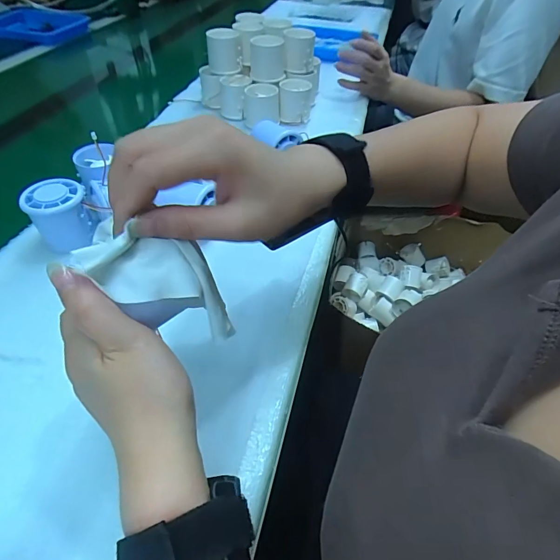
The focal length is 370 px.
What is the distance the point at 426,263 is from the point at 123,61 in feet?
3.77

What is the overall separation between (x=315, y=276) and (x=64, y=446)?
0.25m

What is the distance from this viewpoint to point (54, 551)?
0.22m

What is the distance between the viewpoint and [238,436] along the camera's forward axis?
0.873 feet

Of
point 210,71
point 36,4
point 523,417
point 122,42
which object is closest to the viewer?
point 523,417

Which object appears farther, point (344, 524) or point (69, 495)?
point (69, 495)

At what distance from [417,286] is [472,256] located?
233 mm

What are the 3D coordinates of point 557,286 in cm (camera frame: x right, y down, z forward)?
(10.1, 0.2, 13.5)

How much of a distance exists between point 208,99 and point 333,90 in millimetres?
227

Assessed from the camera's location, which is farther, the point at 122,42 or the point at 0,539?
the point at 122,42

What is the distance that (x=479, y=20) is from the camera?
28.43 inches

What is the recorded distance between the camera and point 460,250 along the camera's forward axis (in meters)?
1.02

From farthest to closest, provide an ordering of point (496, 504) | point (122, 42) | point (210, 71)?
point (122, 42) → point (210, 71) → point (496, 504)

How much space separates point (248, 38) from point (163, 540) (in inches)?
25.70

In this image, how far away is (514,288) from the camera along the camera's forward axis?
0.17 m

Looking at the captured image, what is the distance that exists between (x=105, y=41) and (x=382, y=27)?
856mm

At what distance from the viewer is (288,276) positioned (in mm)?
367

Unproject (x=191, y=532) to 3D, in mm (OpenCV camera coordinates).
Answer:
(-36, 104, 153)

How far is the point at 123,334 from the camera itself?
172mm

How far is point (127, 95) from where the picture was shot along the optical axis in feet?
4.03

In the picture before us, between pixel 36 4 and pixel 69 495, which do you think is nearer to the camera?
pixel 69 495

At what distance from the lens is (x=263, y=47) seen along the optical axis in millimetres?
554

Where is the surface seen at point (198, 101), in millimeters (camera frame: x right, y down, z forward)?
(-142, -312, 646)
